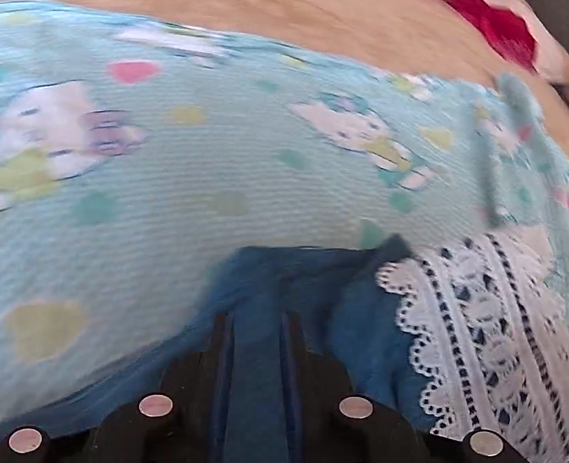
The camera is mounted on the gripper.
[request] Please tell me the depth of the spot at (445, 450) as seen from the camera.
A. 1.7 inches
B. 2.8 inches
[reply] B.
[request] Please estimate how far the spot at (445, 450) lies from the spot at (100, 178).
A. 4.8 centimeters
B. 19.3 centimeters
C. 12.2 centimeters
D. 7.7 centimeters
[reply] B.
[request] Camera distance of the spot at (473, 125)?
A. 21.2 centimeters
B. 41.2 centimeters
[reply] B.
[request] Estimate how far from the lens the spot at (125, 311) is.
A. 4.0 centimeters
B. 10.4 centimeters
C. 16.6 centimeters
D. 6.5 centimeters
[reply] C.
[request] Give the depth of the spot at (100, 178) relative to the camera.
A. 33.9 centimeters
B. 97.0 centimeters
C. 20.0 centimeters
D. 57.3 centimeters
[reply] C.
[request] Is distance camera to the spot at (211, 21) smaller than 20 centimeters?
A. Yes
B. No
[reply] B.
